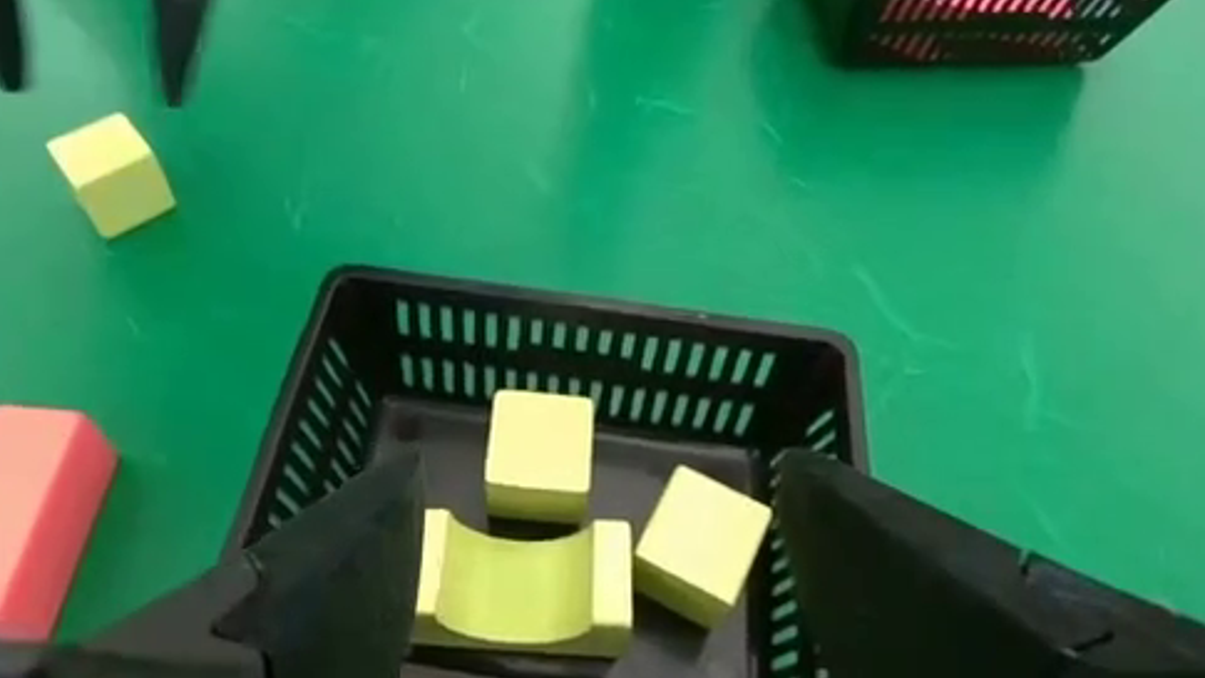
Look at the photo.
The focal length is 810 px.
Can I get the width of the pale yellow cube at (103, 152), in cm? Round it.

around 3 centimetres

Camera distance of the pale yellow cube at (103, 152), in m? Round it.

around 0.29 metres

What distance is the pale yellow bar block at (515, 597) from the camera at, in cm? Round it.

around 22 centimetres

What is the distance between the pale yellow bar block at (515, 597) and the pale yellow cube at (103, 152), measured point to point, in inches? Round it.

around 9 inches

